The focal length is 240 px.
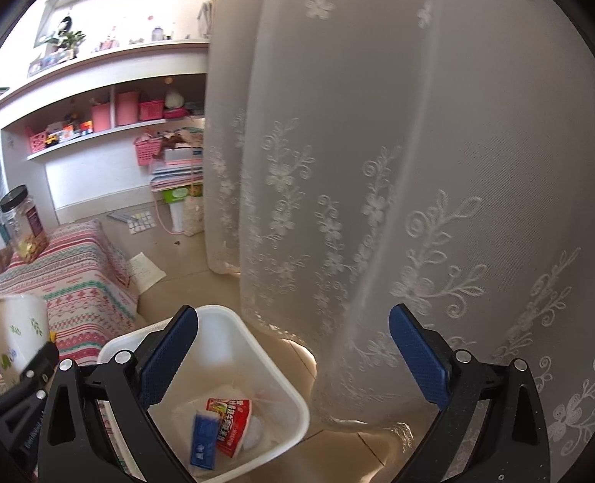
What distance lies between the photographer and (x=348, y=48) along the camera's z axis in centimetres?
19.7

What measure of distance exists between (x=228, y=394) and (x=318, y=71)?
573mm

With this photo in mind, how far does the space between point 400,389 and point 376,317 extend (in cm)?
8.3

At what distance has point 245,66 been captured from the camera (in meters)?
0.379

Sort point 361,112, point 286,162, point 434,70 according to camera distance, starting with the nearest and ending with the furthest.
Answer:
1. point 434,70
2. point 361,112
3. point 286,162

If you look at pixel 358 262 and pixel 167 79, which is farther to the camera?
pixel 167 79

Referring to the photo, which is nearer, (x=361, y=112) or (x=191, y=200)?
(x=361, y=112)

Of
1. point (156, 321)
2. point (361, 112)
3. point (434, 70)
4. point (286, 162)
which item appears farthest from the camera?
point (156, 321)

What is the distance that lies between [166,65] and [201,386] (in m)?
0.878

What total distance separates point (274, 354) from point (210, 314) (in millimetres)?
282

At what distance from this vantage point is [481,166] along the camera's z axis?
98mm

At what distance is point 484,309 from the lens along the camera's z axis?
0.368 feet

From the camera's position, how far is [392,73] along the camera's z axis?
0.599 feet

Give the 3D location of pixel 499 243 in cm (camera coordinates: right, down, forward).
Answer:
(11.3, 0.1, 9.7)

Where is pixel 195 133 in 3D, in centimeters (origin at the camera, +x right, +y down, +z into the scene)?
(-37.9, -40.3, 75.7)

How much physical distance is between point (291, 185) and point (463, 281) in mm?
250

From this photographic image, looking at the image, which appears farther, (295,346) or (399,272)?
(295,346)

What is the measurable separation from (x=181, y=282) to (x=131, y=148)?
2.510 ft

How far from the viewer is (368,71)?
0.655 feet

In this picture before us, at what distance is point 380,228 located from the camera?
0.858 ft

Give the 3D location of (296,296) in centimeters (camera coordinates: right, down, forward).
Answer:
(-0.1, 10.1, 42.8)

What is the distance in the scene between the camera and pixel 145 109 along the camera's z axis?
28.25 inches

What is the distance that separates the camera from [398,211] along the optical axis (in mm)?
171
